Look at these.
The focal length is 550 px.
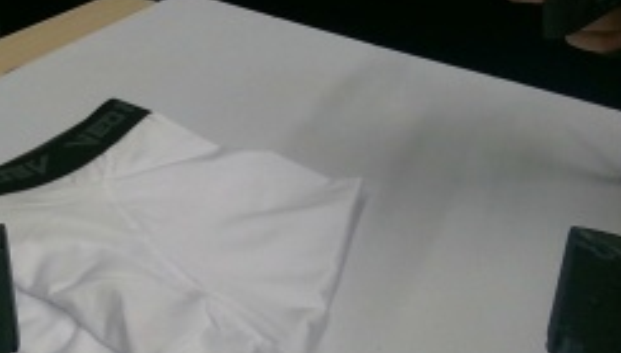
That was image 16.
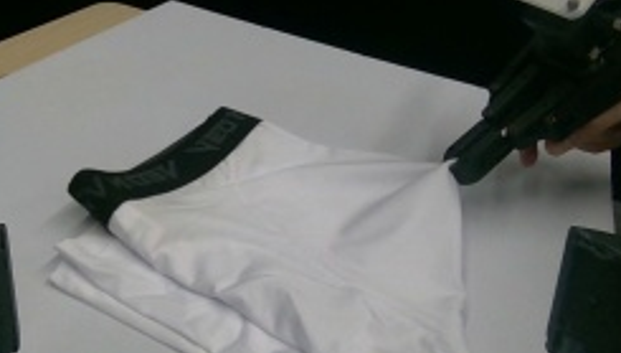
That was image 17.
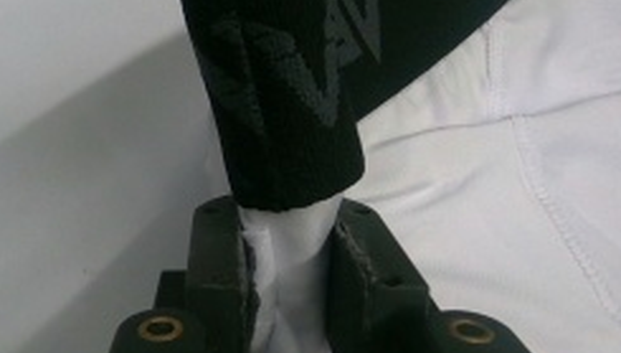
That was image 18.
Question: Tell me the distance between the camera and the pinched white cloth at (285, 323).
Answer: 3.3 inches

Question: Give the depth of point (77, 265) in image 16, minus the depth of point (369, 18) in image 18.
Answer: 6.1 inches

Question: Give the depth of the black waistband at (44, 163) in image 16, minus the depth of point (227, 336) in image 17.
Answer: 2.8 inches

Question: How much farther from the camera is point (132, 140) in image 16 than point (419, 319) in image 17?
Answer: 3.0 inches

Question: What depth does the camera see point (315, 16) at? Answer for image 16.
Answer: 43.6 inches

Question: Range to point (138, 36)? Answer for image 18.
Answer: 5.0 inches

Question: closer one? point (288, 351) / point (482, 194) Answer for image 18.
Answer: Point (288, 351)

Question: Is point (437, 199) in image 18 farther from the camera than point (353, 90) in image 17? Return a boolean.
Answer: False

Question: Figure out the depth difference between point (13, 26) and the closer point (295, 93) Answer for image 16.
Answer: 40.0 inches

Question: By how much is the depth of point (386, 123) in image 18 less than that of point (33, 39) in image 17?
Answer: 18.2 inches

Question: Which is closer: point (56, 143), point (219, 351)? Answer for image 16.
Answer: Point (219, 351)

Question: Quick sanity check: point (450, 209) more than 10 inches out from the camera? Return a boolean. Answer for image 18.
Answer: False

